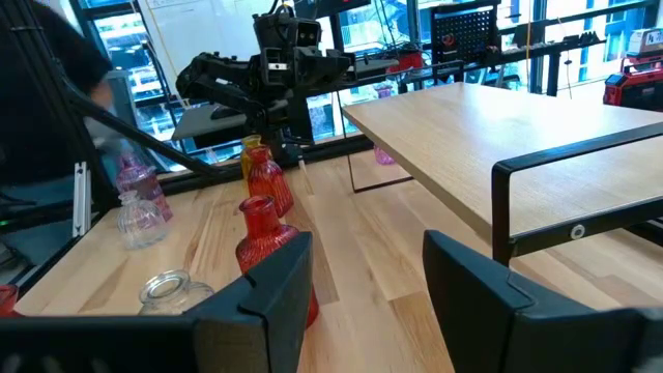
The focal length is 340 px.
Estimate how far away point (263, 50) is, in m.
0.501
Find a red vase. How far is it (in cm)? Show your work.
Position in the image: (267, 184)
Endpoints: (252, 149), (279, 217)
Apparent size = √((279 - 252)² + (217 - 149)²) = 73 px
True size ≈ 11.3 cm
Distance from the camera = focal length × true size / apparent size = 340 × 11.3 / 73 = 52.6 cm
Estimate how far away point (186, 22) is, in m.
2.702
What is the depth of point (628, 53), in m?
3.141
